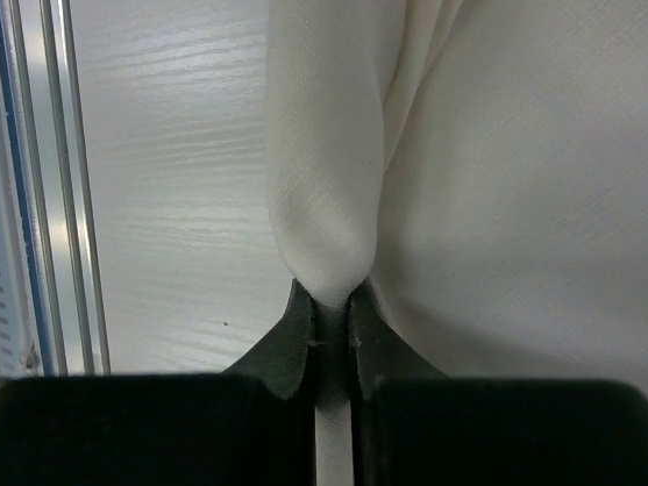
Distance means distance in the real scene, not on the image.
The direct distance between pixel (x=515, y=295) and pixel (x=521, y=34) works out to 7.0 cm.
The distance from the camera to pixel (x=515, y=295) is 12.6 cm.
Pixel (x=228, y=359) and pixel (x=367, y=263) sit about 9.9 cm from each other.
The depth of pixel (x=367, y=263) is 12.9 cm.
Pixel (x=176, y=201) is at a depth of 20.0 cm.
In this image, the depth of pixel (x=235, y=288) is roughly 18.9 cm.
